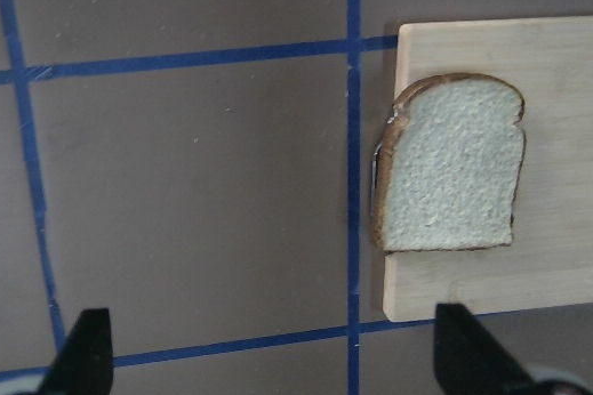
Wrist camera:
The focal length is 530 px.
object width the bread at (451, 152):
105 mm
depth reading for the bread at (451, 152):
382 mm
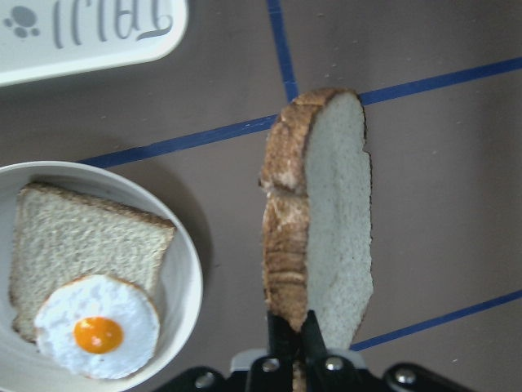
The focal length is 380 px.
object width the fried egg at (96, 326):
91 mm
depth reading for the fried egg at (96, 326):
286 mm
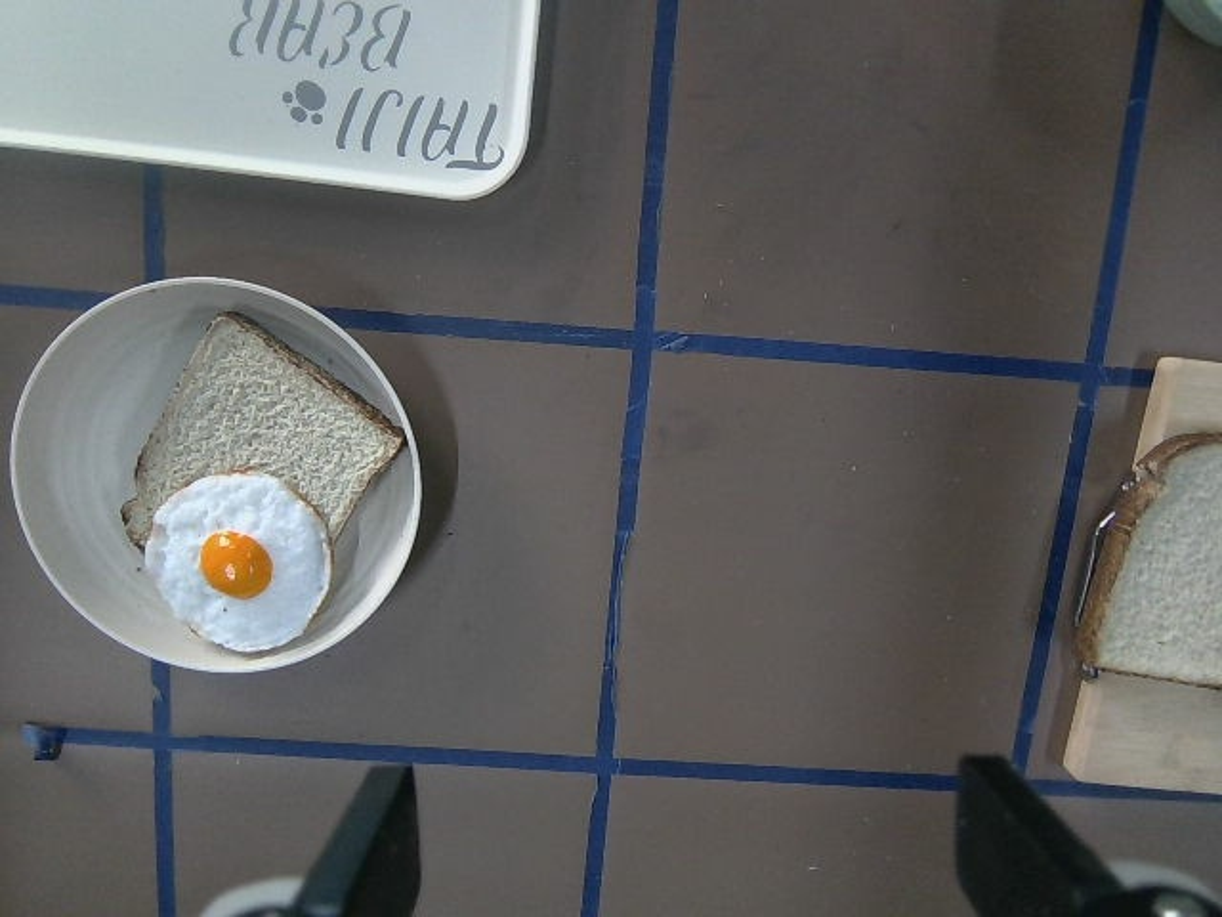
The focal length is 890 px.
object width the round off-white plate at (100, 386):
197 mm
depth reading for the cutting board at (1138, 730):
489 mm
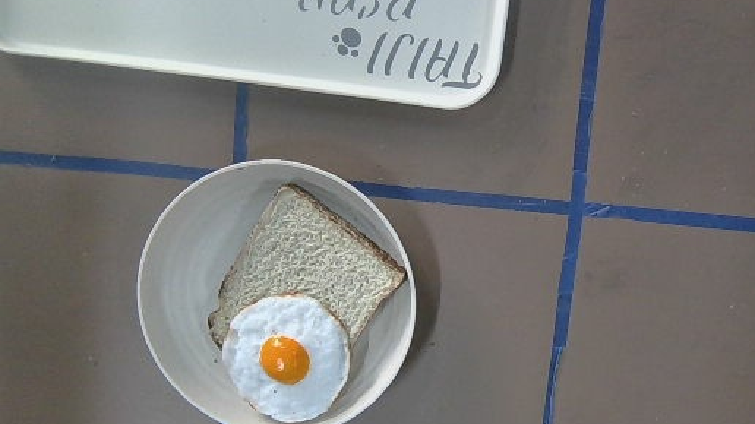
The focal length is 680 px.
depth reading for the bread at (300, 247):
479 mm
